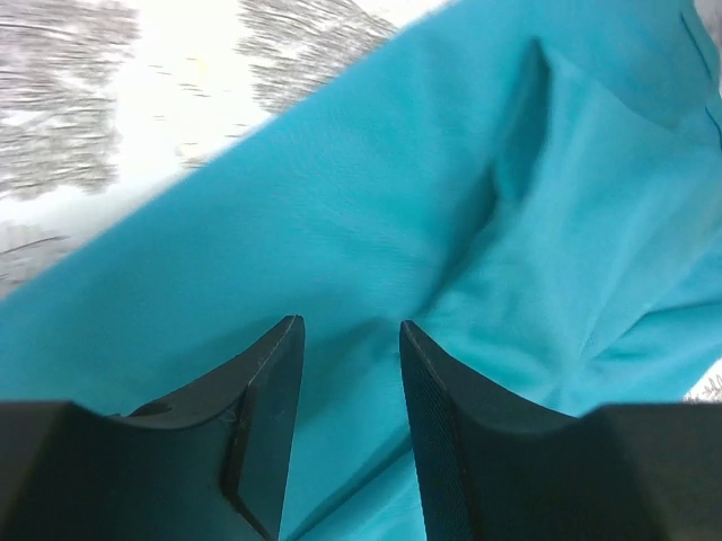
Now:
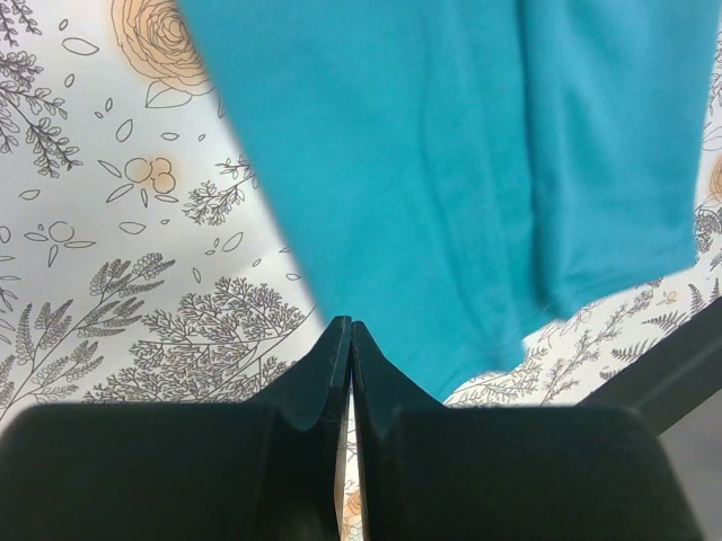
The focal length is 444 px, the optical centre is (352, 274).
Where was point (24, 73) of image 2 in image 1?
out of view
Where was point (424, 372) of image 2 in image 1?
out of view
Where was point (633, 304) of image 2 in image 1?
out of view
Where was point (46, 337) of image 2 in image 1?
out of view
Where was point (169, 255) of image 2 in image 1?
out of view
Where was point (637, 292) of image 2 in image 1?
out of view
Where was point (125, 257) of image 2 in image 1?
out of view
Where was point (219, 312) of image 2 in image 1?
out of view
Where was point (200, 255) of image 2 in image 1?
out of view
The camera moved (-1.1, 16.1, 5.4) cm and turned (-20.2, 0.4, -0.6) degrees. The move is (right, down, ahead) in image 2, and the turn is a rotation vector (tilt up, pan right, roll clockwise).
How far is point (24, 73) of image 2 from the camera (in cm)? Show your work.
Same point in image 1: out of view, so can't triangulate
Estimated depth ≈ 13.9 cm
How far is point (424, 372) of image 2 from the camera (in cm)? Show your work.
Same point in image 1: out of view, so can't triangulate
Estimated depth ≈ 24.9 cm
